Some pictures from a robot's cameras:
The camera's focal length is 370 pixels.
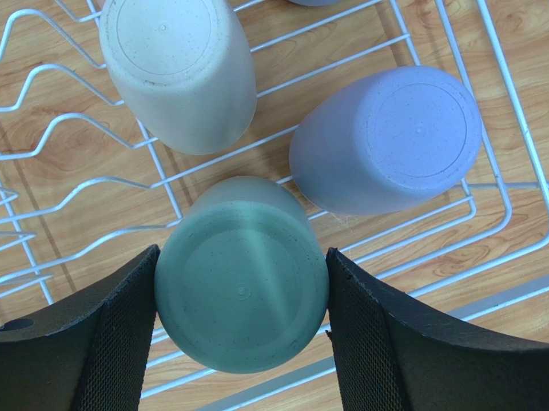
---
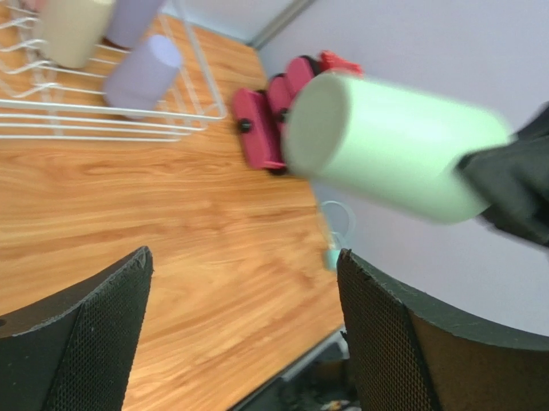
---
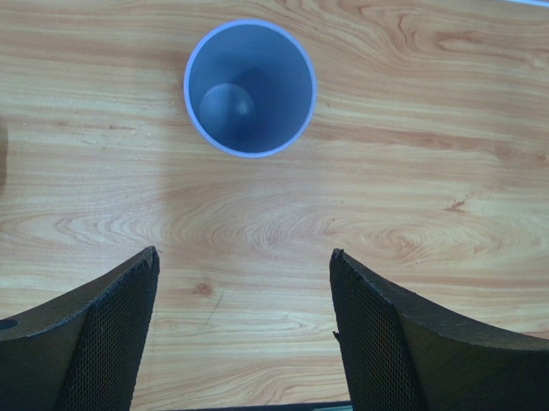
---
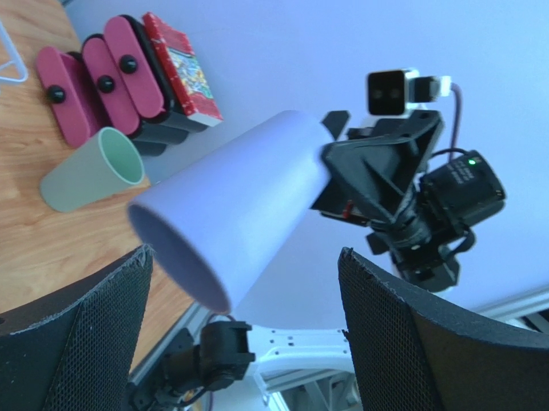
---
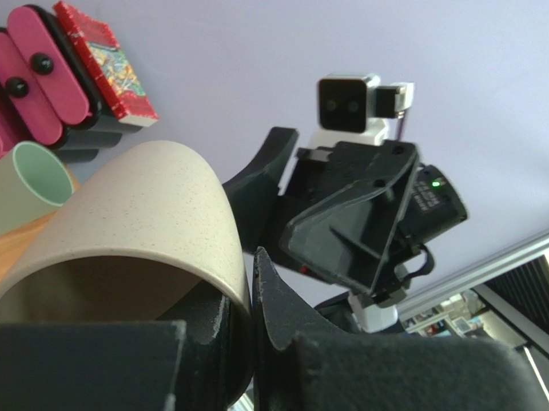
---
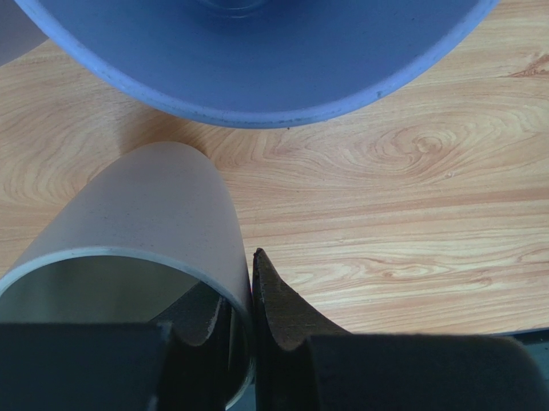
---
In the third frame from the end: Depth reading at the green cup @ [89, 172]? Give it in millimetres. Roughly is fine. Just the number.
468

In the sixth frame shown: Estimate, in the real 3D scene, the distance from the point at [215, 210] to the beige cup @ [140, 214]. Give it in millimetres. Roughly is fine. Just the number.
30

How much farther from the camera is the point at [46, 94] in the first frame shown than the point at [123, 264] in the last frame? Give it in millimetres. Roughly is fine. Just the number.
106

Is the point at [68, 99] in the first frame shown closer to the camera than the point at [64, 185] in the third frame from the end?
yes

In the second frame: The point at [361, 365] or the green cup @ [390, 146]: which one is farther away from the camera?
green cup @ [390, 146]

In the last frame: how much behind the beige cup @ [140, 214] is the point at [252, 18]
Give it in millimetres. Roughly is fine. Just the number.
60

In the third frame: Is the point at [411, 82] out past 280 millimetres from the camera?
yes

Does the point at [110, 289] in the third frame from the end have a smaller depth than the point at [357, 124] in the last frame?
yes

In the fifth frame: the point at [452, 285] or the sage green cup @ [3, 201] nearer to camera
sage green cup @ [3, 201]

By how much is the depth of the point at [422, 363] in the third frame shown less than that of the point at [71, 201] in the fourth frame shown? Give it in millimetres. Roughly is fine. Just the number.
429

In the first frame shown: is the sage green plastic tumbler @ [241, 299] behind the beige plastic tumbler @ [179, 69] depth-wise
no

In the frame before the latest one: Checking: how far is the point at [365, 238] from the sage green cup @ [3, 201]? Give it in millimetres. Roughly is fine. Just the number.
393

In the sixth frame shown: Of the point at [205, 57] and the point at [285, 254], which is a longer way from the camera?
point at [285, 254]

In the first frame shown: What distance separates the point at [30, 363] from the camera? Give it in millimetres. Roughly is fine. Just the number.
53

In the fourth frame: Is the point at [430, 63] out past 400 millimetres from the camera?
yes

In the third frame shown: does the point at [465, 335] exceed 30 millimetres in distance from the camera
yes

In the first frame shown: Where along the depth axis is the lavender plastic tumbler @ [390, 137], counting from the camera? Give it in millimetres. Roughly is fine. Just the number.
150

